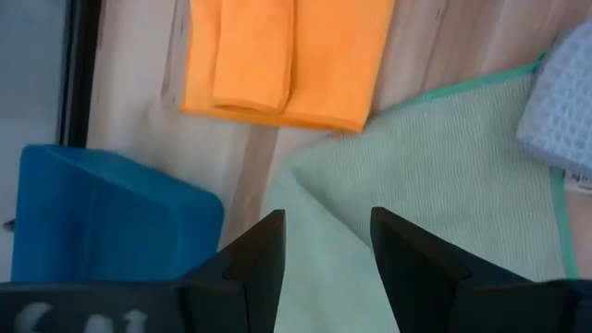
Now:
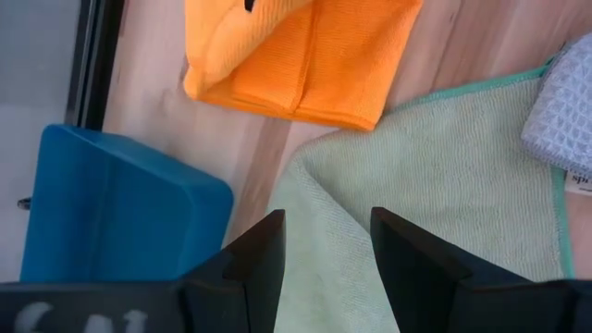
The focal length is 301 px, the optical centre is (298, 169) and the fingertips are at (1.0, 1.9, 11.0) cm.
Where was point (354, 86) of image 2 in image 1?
[339, 87]
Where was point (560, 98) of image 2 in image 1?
[554, 95]
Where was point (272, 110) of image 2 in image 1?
[258, 116]
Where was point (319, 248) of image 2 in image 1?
[312, 257]
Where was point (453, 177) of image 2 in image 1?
[448, 180]
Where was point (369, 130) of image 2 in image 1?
[358, 134]
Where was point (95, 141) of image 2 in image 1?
[77, 161]
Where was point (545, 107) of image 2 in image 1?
[539, 105]
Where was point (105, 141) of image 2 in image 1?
[88, 159]
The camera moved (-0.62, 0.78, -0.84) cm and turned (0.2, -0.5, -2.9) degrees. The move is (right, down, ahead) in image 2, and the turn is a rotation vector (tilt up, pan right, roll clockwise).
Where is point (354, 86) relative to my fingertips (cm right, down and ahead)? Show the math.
In image 1: (339, 87)
Lens distortion: small
Corrected for the turn = (339, 87) rotated by (-0.2, 0.5, 2.9) degrees = (346, 90)
Disparity in x = 346 − 354 = -8 px, too small to triangulate
Estimated depth ≈ 21.7 cm
Right of the camera = (x − centre x) × depth ÷ focal length = (354 − 298) × 21.7 ÷ 301 = 4.0 cm
Down from the camera = (y − centre y) × depth ÷ focal length = (86 − 169) × 21.7 ÷ 301 = -6.0 cm
Offset = (right, down, depth) − fingertips = (4.0, -6.0, 21.7) − (1.0, 1.9, 11.0) = (3.0, -7.9, 10.7) cm
Between the fingers? no
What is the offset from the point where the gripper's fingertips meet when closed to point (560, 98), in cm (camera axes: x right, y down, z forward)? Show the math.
In image 1: (554, 95)
Lens distortion: small
Corrected for the turn = (554, 95) rotated by (-0.2, 0.5, 2.9) degrees = (562, 109)
Disparity in y = 109 − 98 = 11 px
Pixels from centre = 109 − 169 = -60 px
Depth = (focal length × move down − pixels from centre × move ahead) ÷ disparity = (301 × 0.78 − (-60) × (-0.84)) ÷ 11 = (234.78 − 50.4) ÷ 11 = 184.38 ÷ 11 = 16.8 cm
Right of the camera ≈ 14.8 cm
Down from the camera ≈ -4.0 cm
Offset = (right, down, depth) − fingertips = (14.8, -4.0, 16.8) − (1.0, 1.9, 11.0) = (13.8, -5.9, 5.8) cm
Between the fingers? no
